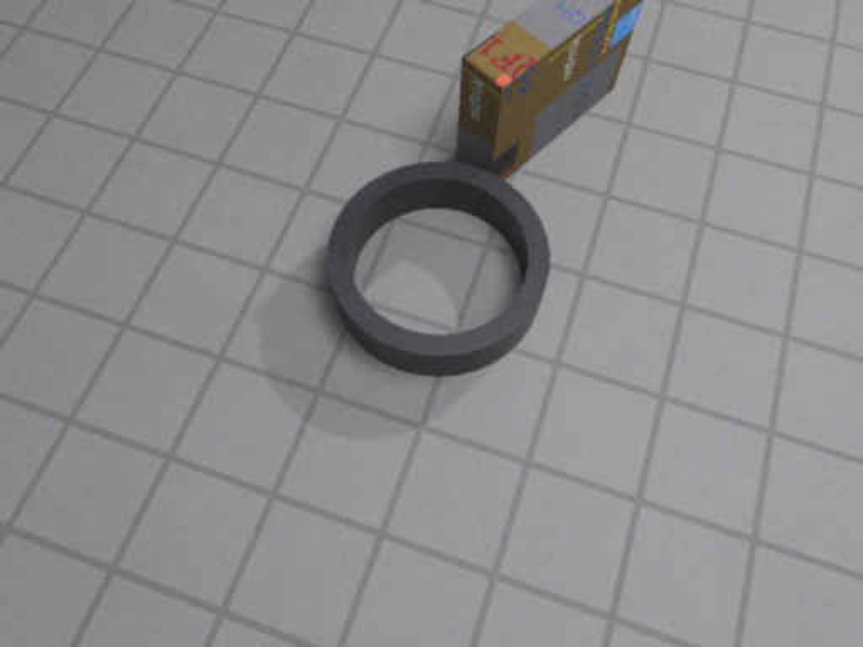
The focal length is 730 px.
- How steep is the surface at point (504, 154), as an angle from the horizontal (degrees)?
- 90 degrees
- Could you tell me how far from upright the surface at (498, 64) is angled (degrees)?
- 90 degrees
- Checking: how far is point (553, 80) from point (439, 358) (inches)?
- 5.1 inches
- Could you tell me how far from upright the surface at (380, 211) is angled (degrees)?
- 1 degree
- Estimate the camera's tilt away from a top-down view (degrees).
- 25 degrees
